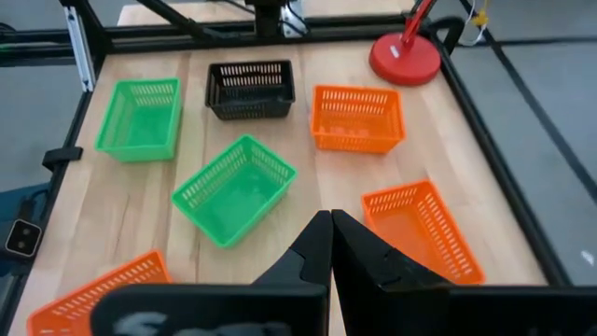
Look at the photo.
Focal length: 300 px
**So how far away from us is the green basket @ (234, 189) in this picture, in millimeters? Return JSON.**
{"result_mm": 483}

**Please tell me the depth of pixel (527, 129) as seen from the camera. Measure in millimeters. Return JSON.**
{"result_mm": 1624}

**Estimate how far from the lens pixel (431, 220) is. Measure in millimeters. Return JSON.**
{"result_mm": 442}

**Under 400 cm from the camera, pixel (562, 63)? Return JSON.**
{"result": true}

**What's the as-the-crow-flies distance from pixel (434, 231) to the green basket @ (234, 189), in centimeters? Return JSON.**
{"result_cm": 30.8}

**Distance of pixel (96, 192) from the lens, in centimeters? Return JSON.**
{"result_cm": 47.8}

